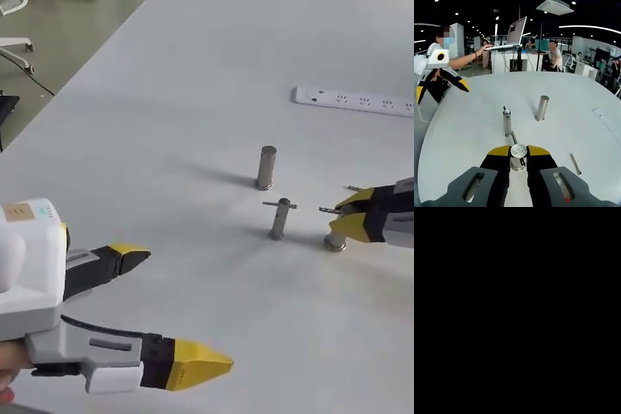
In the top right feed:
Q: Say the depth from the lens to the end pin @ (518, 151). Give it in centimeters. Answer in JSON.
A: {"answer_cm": 9.4}
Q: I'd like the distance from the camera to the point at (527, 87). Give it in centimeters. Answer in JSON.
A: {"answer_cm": 38.4}
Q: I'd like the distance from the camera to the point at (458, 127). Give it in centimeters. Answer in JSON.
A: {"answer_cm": 19.2}
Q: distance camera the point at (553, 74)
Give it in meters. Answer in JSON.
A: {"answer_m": 0.589}
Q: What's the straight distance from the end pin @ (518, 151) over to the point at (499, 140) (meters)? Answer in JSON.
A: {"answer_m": 0.092}
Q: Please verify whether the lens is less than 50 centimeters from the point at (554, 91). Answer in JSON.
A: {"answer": true}
